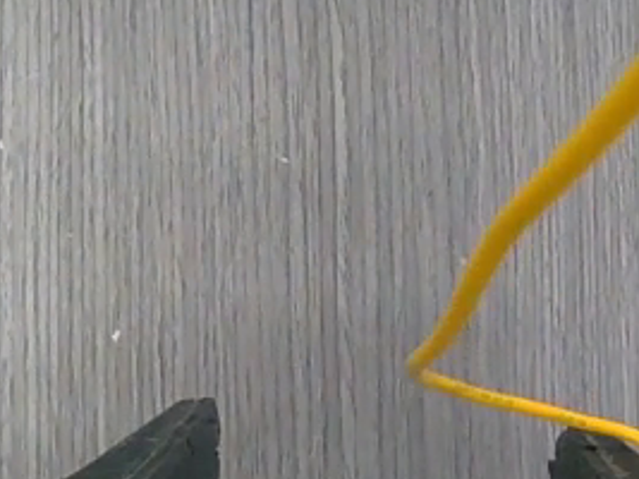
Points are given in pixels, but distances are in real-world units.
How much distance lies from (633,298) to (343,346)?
8.0 cm

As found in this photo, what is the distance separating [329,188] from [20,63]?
0.070 meters

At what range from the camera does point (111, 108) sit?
205 millimetres

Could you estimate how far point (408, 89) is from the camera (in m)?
0.225

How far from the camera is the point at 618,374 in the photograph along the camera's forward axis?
233 mm

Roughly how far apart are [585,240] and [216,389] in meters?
0.100

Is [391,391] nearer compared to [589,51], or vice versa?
[391,391]

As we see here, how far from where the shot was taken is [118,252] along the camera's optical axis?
0.660ft

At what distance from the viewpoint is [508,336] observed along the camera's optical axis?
22.5 cm

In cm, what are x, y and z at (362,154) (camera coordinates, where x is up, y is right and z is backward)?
(1.9, 1.0, -22.0)

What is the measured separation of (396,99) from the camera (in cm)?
22.4

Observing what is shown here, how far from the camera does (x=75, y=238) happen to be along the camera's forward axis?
0.199 m

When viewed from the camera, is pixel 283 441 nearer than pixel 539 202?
Yes

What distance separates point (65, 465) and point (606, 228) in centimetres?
14.2

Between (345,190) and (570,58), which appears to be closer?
(345,190)

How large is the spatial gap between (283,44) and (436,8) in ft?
0.131

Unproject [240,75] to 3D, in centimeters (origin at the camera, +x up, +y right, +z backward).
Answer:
(3.6, -1.7, -21.4)

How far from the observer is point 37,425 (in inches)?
7.58

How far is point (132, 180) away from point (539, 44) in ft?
0.350

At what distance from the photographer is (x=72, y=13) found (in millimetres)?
205

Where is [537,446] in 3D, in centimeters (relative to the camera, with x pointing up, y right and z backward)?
(-5.1, 5.4, -22.4)
